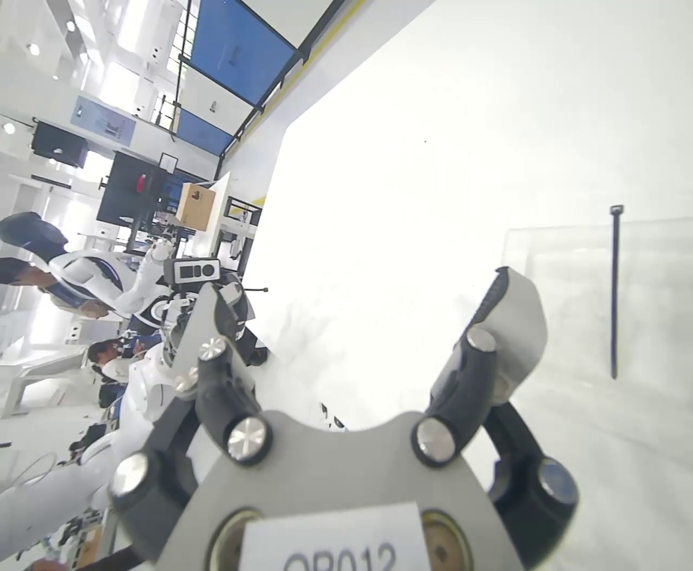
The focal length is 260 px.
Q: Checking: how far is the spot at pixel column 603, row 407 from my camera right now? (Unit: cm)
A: 14.6
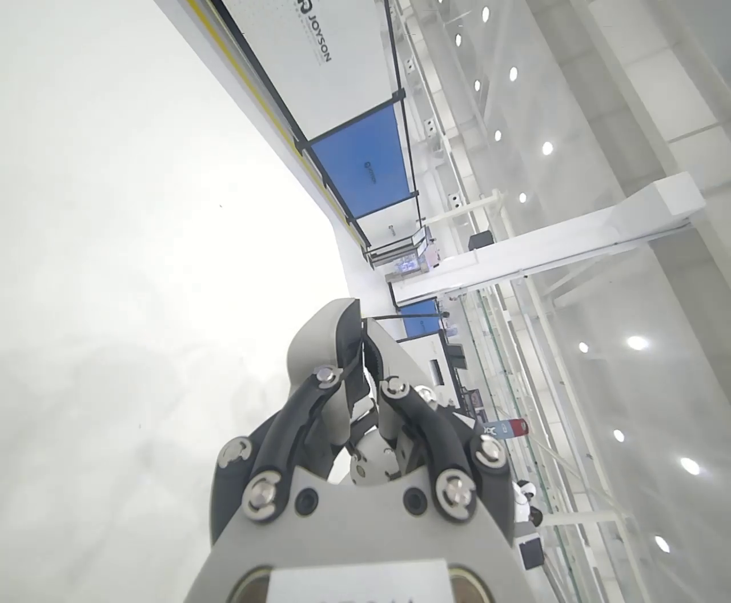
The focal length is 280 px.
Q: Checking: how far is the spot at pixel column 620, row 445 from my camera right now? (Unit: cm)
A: 286.9
